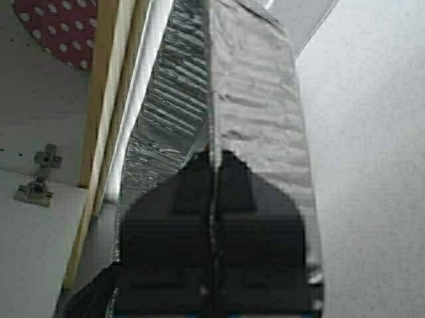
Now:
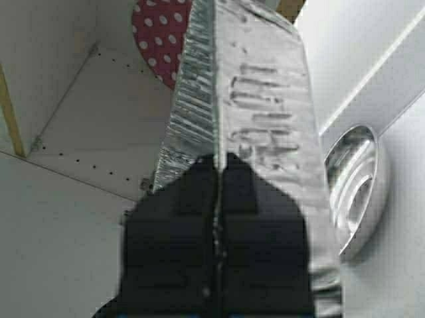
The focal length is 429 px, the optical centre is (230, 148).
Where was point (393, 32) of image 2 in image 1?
out of view
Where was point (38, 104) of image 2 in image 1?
out of view
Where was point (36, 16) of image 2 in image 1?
out of view
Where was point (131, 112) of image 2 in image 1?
[20, 88]
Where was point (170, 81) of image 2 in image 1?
[60, 54]
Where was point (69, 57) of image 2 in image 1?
out of view
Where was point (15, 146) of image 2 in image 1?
out of view
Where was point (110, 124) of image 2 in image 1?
out of view
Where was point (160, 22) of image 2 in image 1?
out of view
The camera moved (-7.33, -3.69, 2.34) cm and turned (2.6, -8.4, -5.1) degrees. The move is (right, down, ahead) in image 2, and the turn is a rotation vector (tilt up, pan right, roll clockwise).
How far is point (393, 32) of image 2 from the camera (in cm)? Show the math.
Same point in image 1: out of view, so can't triangulate
Estimated depth ≈ 65.5 cm
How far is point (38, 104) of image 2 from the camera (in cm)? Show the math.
Same point in image 1: out of view, so can't triangulate
Estimated depth ≈ 73.2 cm
